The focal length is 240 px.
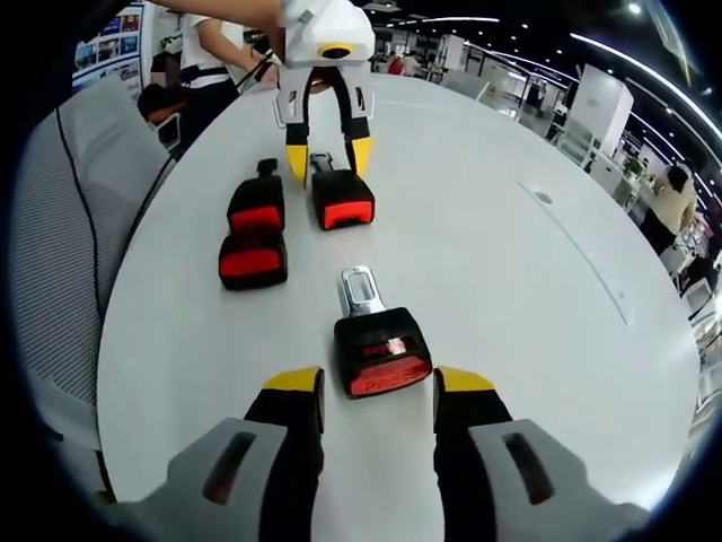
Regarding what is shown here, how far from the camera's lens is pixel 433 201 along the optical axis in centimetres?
27.5

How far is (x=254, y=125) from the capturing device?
420 millimetres

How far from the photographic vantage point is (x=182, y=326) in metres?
0.14

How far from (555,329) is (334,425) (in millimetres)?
211

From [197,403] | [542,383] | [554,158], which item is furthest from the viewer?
[554,158]

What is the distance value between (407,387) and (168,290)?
209 mm

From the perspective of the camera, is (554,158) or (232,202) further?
(554,158)

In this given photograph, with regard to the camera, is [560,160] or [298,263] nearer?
[298,263]

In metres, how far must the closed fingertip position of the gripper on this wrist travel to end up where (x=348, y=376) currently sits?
0.02

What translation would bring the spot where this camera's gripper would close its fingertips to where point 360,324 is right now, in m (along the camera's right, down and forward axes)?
(-0.009, -0.031, 0.005)

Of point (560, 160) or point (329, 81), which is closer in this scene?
point (329, 81)

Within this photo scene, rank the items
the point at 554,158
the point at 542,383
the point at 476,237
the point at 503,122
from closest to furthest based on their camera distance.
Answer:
the point at 542,383 < the point at 476,237 < the point at 554,158 < the point at 503,122

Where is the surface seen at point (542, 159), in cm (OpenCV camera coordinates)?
(49.2, -31.0, 49.9)

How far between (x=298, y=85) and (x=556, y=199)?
48.0 cm

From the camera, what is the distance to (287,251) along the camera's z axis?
0.20m

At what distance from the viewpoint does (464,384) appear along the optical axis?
84 millimetres

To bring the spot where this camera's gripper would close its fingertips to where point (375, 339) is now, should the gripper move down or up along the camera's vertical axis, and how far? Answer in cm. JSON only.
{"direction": "up", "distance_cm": 2.4}

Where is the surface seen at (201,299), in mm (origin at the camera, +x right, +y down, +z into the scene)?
(-135, 25, 156)

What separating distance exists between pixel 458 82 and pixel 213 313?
1.65 meters

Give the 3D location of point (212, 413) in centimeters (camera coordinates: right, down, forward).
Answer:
(-9.9, 9.2, 10.6)

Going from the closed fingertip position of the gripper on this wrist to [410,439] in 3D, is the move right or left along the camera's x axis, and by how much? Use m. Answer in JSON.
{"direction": "right", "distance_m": 0.020}

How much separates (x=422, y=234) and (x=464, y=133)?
424mm

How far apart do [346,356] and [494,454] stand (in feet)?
0.29

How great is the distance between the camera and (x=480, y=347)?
159 millimetres

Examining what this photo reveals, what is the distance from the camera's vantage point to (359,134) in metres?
0.20

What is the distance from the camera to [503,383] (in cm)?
14.1

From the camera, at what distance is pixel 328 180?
217 mm
